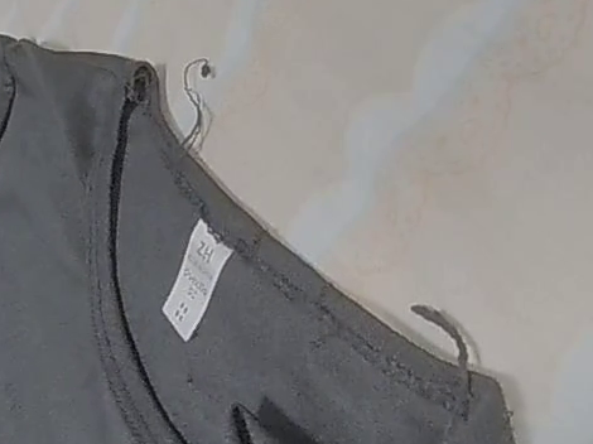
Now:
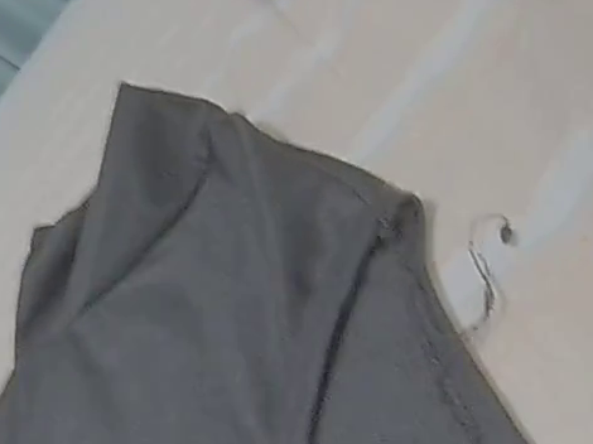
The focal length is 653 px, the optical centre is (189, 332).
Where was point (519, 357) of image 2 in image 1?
[224, 148]
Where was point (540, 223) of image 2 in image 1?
[228, 58]
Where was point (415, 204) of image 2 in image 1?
[148, 69]
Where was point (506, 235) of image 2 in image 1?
[206, 71]
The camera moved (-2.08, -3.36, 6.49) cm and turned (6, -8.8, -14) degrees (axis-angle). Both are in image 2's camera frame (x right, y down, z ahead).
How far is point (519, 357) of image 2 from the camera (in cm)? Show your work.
In image 1: (224, 148)
Lens distortion: too large to triangulate
Estimated depth ≈ 13.4 cm
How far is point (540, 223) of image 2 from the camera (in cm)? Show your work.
In image 1: (228, 58)
Lens distortion: too large to triangulate
Estimated depth ≈ 14.2 cm
